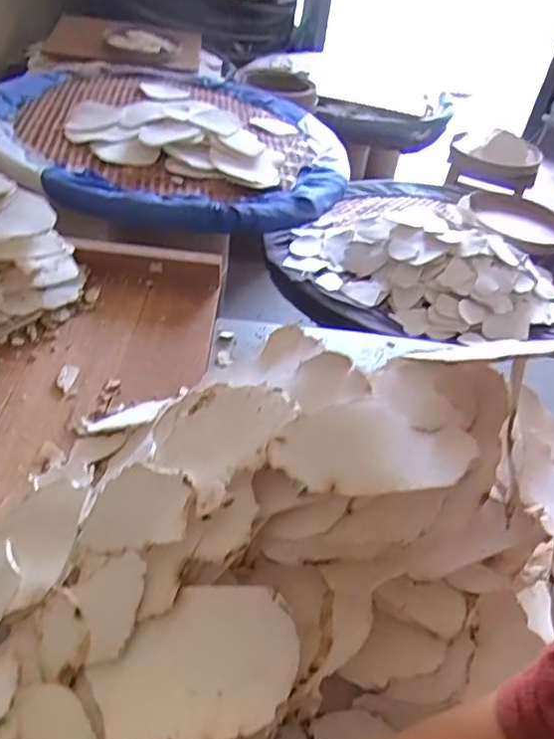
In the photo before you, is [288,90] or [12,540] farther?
[288,90]

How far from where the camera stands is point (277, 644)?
0.444 meters

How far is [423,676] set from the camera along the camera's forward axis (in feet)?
1.557

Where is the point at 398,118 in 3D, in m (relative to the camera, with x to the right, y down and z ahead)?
(0.428, -0.884, 2.128)

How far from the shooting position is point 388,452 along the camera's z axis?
43.4 centimetres

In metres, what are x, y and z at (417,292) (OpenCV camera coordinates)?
(0.309, -0.169, 1.320)

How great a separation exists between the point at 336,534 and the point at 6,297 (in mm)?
584

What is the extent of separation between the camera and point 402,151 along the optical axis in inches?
84.73

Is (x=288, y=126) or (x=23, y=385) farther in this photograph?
(x=288, y=126)

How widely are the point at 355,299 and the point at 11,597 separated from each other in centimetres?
101.1

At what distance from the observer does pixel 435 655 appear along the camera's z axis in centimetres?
47.6

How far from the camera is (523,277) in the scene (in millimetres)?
1378

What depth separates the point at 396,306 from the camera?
1.334 meters

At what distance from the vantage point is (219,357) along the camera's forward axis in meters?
0.879

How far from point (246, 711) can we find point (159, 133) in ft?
3.957

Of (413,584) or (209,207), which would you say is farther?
(209,207)

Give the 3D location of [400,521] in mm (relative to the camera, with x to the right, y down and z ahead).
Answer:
(93, 115, 447)

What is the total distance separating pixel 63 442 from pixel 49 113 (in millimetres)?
1012

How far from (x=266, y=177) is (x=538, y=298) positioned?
0.672 meters

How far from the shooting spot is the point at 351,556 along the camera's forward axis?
0.474m

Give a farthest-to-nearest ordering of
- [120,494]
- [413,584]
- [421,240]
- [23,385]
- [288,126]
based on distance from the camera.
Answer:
[288,126], [421,240], [23,385], [120,494], [413,584]

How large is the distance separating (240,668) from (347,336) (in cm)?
59.7

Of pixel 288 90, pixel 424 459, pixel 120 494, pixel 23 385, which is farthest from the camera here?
pixel 288 90
